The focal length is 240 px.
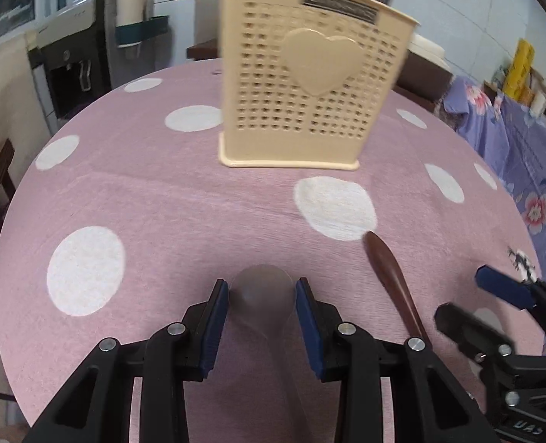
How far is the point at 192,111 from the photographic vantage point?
25.3 cm

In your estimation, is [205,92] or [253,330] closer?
[253,330]

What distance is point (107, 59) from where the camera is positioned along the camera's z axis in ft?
1.35

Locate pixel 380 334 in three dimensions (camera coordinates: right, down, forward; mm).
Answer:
(66, 68, 120)

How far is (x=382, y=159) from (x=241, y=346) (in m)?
0.23

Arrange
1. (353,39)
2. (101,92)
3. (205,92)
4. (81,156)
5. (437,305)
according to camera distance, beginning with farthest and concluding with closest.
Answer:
1. (101,92)
2. (205,92)
3. (81,156)
4. (437,305)
5. (353,39)

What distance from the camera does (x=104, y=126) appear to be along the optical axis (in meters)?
0.22

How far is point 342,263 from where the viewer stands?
149 millimetres

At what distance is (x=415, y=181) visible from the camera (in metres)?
0.22

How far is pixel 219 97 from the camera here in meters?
0.28

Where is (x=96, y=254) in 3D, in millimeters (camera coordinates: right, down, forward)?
(-118, 22, 125)

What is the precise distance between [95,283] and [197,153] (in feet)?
0.46

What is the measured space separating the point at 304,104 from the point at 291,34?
5.6cm

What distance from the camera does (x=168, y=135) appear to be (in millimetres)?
215

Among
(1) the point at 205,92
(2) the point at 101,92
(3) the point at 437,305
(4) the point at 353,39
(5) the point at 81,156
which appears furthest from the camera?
(2) the point at 101,92

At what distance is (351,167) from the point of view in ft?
0.69

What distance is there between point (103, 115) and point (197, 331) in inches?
12.80

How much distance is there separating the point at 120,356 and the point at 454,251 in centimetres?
24.8

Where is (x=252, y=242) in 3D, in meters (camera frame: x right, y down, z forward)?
(-0.013, 0.013, 0.150)

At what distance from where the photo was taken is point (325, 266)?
146 millimetres

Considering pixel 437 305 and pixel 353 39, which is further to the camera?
pixel 437 305

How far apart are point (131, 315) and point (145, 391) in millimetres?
78

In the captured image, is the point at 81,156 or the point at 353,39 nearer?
the point at 353,39
